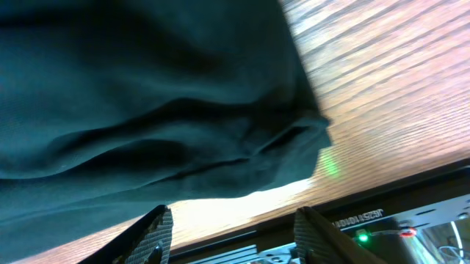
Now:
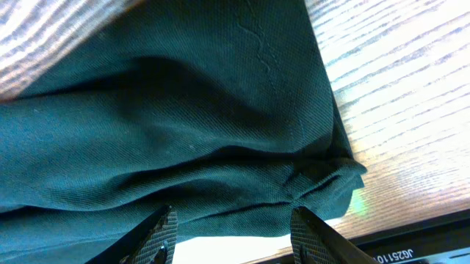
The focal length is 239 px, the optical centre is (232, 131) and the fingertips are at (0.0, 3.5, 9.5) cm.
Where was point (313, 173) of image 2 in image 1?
[271, 125]
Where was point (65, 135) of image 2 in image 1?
out of view
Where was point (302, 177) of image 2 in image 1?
[259, 130]
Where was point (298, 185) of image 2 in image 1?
[256, 139]
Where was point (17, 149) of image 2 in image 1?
out of view
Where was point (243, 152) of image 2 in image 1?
[194, 105]
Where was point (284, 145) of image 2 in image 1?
[238, 95]
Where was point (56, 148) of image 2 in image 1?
out of view
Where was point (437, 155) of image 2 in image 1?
[407, 111]
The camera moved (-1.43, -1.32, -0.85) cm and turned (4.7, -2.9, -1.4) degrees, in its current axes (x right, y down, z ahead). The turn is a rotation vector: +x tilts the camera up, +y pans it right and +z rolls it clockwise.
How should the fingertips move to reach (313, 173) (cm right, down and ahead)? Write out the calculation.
Match in image 1: (271, 125)
Lens distortion: small
With the camera's turn undone = (271, 125) rotated by (-4.7, 2.9, 1.4) degrees = (284, 146)
Disparity in x = 284 - 313 = -29 px
Pixels from centre = 284 - 232 = 52 px
Depth = (focal length * move right - pixels from centre * move ahead) / disparity = (239 * (-1.43) - 52 * (-0.85)) / (-29) = (-341.77 - (-44.2)) / (-29) = -297.57 / (-29) = 10.3 cm
Right of the camera = (x - centre x) * depth / focal length = (313 - 232) * 10.3 / 239 = 3.5 cm
Down from the camera = (y - centre y) * depth / focal length = (173 - 131) * 10.3 / 239 = 1.8 cm
From the fingertips = (right, down, depth) - fingertips = (3.5, 1.8, 10.3) - (0.0, 3.5, 9.5) = (3.5, -1.7, 0.8) cm
If I closed now, would that point be between the fingertips? maybe
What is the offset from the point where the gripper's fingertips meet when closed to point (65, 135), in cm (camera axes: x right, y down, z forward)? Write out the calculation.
Match in image 1: out of view, so can't triangulate
Depth by eye ~ 9.9 cm
Right of the camera = (x - centre x) * depth / focal length = (65 - 232) * 9.9 / 239 = -6.9 cm
Down from the camera = (y - centre y) * depth / focal length = (135 - 131) * 9.9 / 239 = 0.2 cm
From the fingertips = (right, down, depth) - fingertips = (-6.9, 0.2, 9.9) - (0.0, 3.5, 9.5) = (-6.9, -3.3, 0.4) cm
If I closed now, would that point be between the fingertips? no
